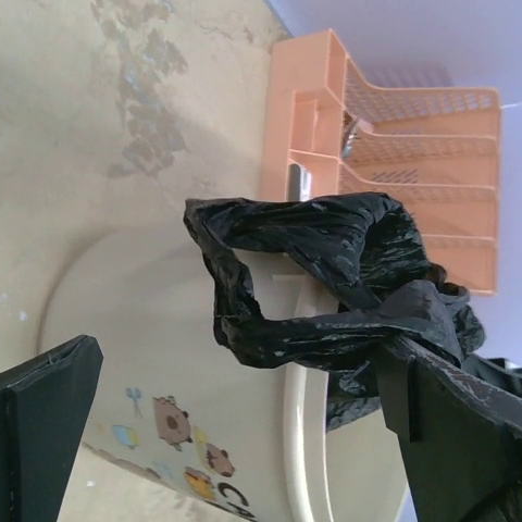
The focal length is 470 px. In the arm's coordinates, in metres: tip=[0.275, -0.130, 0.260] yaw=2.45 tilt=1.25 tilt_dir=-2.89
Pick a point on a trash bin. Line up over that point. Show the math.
Trash bin: at (208, 423)
Going straight down, the gripper lands at: (243, 344)
Offset right in the picture ≈ 0.084 m (measured in the arm's xy plane; from this camera angle, the point appears left of the landing spot)
Offset up in the picture ≈ -0.058 m
Picture right, in the arm's axes = (cos(yaw), sin(yaw)) = (cos(2.45), sin(2.45)) = (-0.770, 0.638)
Picture up, in the arm's axes = (-sin(yaw), cos(yaw)) = (-0.638, -0.770)
Move = offset right · picture right + offset up · picture up = 0.084 · (-0.770, 0.638) + (-0.058) · (-0.638, -0.770) = (-0.028, 0.098) m
Goal = tip + move = (0.275, -0.130) + (-0.028, 0.098) = (0.247, -0.032) m
Length of the move = √((-0.028)² + 0.098²) = 0.102 m
Already lined up (within 0.02 m)? 0.102 ≥ 0.02, so no
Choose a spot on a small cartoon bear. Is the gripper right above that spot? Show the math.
Small cartoon bear: at (173, 424)
Going straight down, the gripper lands at: (243, 344)
Offset right in the picture ≈ 0.088 m (measured in the arm's xy plane; from this camera angle, the point appears left of the landing spot)
Offset up in the picture ≈ -0.062 m
Picture right, in the arm's axes = (cos(yaw), sin(yaw)) = (cos(2.45), sin(2.45)) = (-0.770, 0.638)
Picture up, in the arm's axes = (-sin(yaw), cos(yaw)) = (-0.638, -0.770)
Move = offset right · picture right + offset up · picture up = 0.088 · (-0.770, 0.638) + (-0.062) · (-0.638, -0.770) = (-0.028, 0.104) m
Goal = tip + move = (0.275, -0.130) + (-0.028, 0.104) = (0.247, -0.026) m
Length of the move = √((-0.028)² + 0.104²) = 0.108 m
Lined up (within 0.02 m)? 0.108 ≥ 0.02, so no
